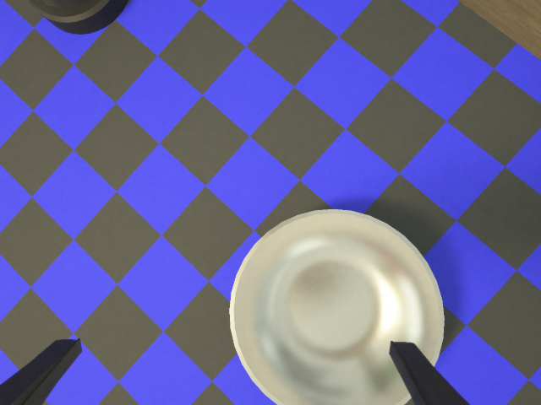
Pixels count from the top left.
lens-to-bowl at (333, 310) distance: 24.6 cm.
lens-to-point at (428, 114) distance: 25.4 cm.
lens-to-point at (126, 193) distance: 27.4 cm.
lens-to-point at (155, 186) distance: 27.2 cm.
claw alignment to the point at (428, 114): Right by 13.9 cm and up by 7.8 cm.
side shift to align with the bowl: Right by 6.1 cm.
